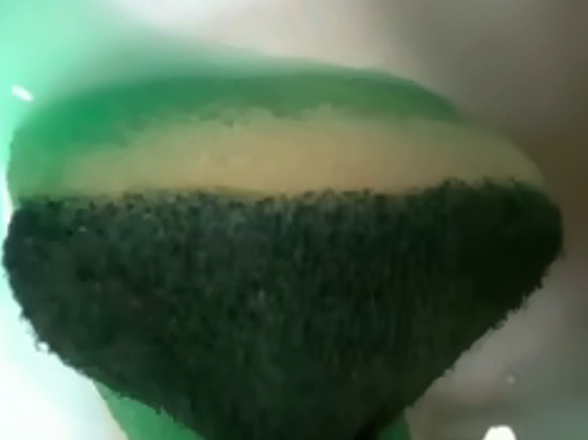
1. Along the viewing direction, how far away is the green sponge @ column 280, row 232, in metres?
0.078 metres
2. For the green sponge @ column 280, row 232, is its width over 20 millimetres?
Yes
